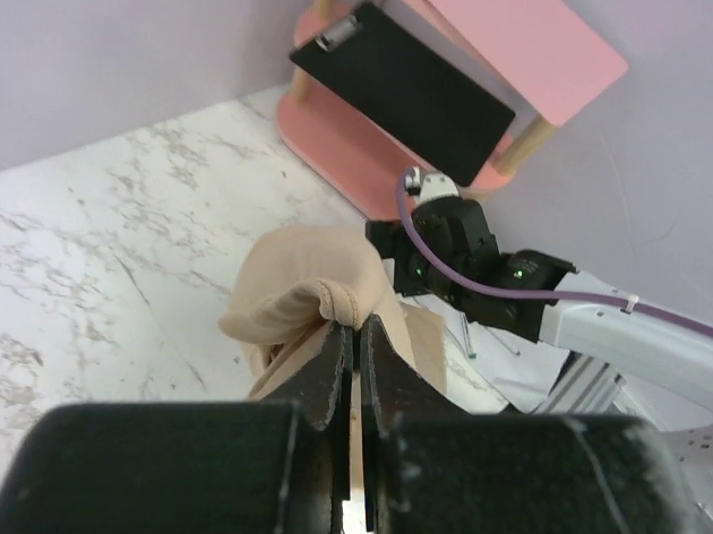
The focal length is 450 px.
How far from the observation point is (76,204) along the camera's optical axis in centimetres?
62.5

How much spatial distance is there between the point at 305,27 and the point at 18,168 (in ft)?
1.481

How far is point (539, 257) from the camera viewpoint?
42.9 cm

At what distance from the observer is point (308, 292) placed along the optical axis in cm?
14.7

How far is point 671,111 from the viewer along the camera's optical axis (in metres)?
0.557

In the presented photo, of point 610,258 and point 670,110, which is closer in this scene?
point 670,110

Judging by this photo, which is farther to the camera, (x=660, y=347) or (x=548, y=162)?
(x=548, y=162)

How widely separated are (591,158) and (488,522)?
740 millimetres

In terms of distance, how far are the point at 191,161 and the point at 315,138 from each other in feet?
0.693

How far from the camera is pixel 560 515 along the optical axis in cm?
2.9

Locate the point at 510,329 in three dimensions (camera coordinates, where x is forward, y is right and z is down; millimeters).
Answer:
(424, 149, 61)

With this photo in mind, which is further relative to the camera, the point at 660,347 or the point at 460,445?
the point at 660,347

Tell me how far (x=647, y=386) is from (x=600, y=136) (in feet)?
1.481

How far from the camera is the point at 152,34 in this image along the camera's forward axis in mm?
587

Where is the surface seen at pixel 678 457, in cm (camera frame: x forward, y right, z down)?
(39.0, 29.0, 17.2)

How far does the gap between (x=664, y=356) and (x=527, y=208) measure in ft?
1.552

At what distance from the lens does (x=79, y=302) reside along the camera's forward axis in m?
0.572

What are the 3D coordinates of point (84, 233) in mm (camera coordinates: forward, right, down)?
(611, -375, -46)

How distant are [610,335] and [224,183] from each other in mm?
582

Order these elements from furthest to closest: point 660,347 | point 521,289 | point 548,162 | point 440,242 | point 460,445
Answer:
point 548,162 → point 440,242 → point 521,289 → point 660,347 → point 460,445

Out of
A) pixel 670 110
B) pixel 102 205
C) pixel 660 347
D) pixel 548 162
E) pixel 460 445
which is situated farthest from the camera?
pixel 548 162

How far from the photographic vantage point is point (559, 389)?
29.31 inches

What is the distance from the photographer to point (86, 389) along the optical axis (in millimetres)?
532
